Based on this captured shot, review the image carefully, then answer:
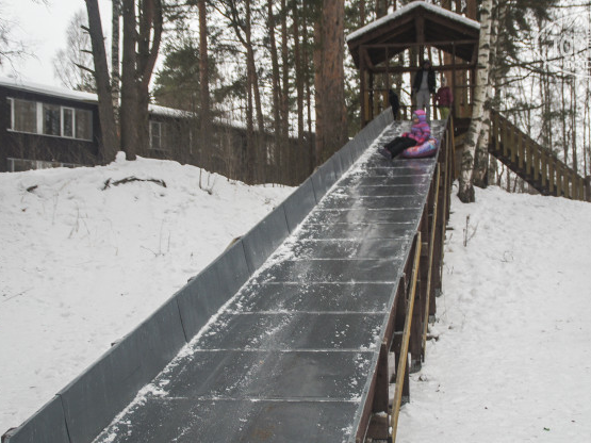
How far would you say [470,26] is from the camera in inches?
629

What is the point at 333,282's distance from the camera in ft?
21.6

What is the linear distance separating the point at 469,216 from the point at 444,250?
43.3 inches

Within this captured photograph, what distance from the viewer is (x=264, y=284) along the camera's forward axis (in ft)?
22.2

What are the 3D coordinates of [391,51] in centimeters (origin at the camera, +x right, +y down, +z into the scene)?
(277, -491, 1860)

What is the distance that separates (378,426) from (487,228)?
9.95m

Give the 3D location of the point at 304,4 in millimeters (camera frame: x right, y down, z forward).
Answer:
(285, -7095, 21232)

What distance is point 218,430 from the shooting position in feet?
13.9

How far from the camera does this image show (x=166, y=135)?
30623 millimetres

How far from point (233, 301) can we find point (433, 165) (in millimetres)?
6101

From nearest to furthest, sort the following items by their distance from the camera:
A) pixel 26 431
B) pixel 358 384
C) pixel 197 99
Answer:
pixel 26 431, pixel 358 384, pixel 197 99

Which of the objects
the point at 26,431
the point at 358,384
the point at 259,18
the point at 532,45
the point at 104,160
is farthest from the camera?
the point at 259,18

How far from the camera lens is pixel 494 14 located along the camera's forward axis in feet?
54.2

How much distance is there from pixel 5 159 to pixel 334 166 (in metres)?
19.7

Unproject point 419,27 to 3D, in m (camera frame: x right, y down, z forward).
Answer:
(3.19, -5.02, 16.59)

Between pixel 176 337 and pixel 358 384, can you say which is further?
pixel 176 337

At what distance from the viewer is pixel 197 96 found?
1184 inches

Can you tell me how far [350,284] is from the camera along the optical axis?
6484mm

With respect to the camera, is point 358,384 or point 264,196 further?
point 264,196

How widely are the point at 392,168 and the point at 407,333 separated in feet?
20.3

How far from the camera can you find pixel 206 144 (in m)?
18.0

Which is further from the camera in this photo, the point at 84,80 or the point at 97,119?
the point at 84,80

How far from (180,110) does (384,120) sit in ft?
52.9
